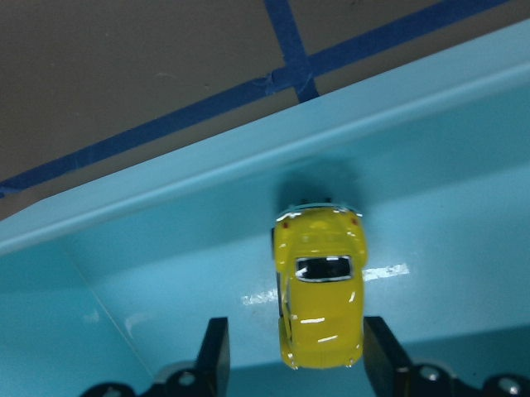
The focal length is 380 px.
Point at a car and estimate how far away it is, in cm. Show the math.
Location: (319, 241)
Opposite edges: (316, 203), (328, 368)
Span in pixels = √((328 - 316)² + (368 - 203)²) = 165 px
Physical span ≈ 7.7 cm
Depth = focal length · physical span / span in pixels = 380 · 7.7 / 165 = 17.7 cm
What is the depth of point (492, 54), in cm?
10.5
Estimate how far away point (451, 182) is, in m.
0.19
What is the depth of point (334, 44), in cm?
17.2
